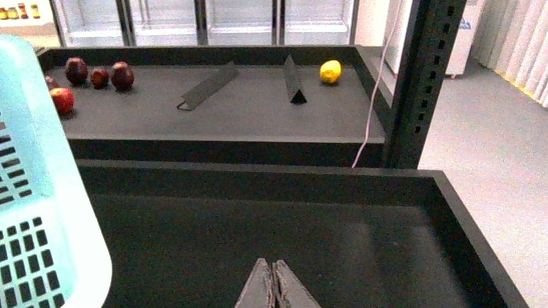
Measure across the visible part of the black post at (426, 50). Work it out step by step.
Physical span: about 7.1 cm
Opposite edges: (405, 44), (449, 57)
Apparent span = sqrt((449 - 405)^2 + (57 - 44)^2) = 46 px
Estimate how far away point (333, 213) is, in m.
0.75
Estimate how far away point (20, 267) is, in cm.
40.5
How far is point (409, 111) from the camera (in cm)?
69.4
